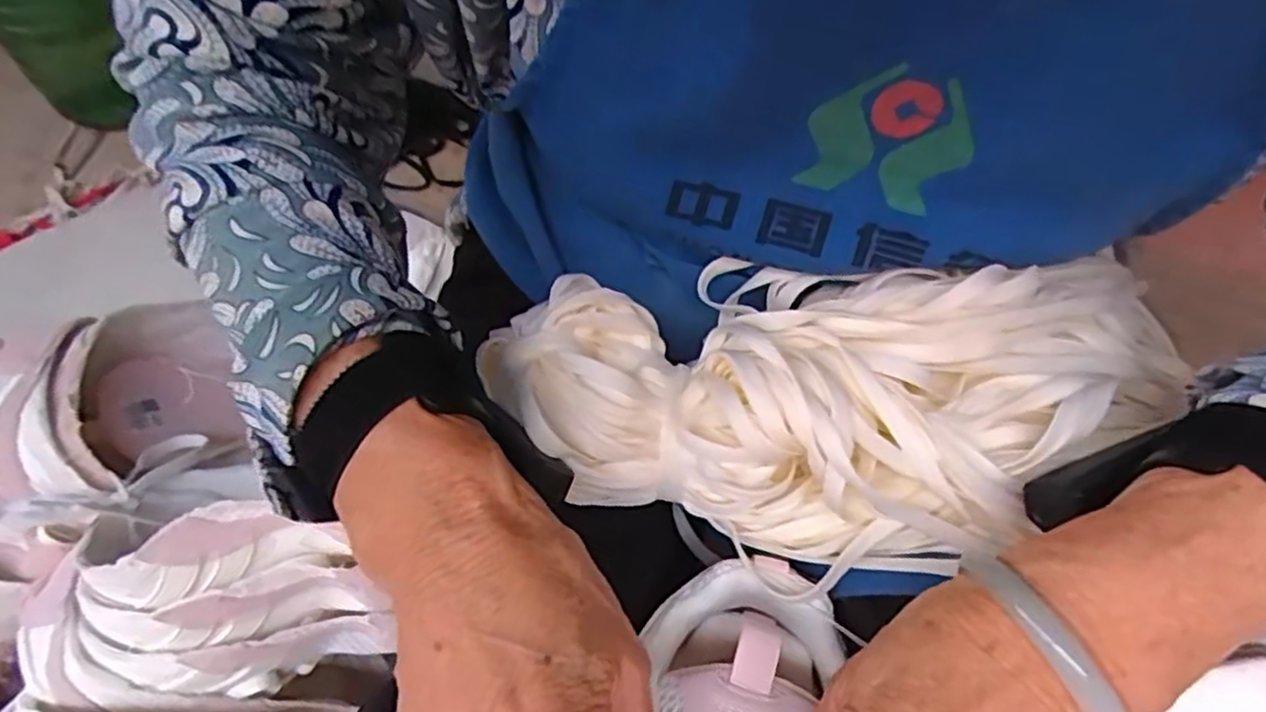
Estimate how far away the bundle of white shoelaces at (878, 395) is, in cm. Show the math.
Edges: (498, 404), (1192, 373)
Physical size ≈ 29.7 cm
Apparent size = √((1192 - 498)² + (404 - 373)²) = 695 px
Focal length ≈ 730 px
Depth = focal length × physical size / apparent size = 730 × 29.7 / 695 = 31.2 cm
